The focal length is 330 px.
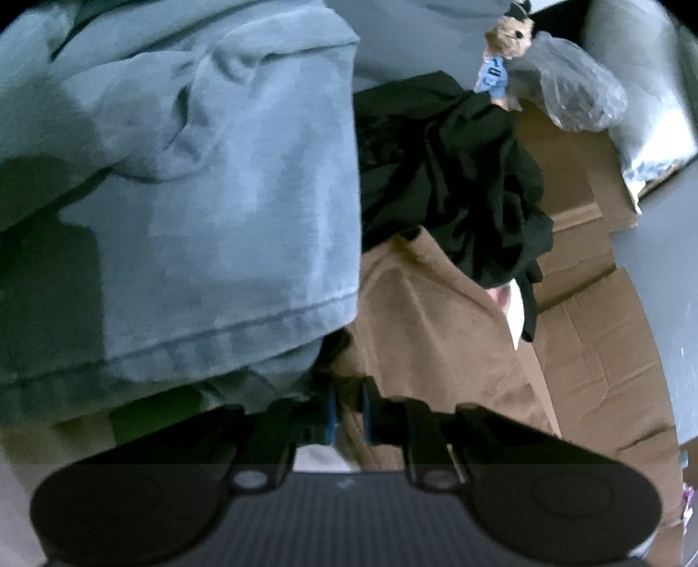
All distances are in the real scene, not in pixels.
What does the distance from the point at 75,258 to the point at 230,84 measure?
0.102m

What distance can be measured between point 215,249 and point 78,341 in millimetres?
65

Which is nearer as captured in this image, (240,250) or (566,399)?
(240,250)

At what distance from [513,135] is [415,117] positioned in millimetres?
100

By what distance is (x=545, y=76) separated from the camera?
0.336 meters

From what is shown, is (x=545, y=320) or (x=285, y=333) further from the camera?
(x=545, y=320)

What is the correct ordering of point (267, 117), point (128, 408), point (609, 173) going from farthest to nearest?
point (609, 173), point (267, 117), point (128, 408)

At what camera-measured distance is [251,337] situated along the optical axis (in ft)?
0.397

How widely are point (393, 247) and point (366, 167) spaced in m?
0.066

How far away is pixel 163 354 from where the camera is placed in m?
0.098

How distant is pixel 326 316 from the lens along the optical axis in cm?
15.5

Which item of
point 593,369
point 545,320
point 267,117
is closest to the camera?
point 267,117

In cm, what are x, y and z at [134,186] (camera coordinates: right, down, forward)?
(-7.8, -4.4, 9.4)

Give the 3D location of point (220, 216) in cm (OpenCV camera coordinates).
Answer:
(-5.4, -3.8, 12.6)

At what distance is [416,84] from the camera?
239mm

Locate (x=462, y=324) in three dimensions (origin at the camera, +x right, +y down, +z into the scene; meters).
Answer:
(0.092, 0.014, 0.245)

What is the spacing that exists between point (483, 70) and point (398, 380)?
1.558 ft

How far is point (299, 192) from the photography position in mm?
156

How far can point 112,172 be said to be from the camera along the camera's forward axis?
86 millimetres

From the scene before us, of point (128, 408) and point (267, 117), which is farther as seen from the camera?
point (267, 117)

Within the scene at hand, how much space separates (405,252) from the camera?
0.715ft

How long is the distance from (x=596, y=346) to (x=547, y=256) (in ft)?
0.600

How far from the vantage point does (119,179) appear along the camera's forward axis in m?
0.089
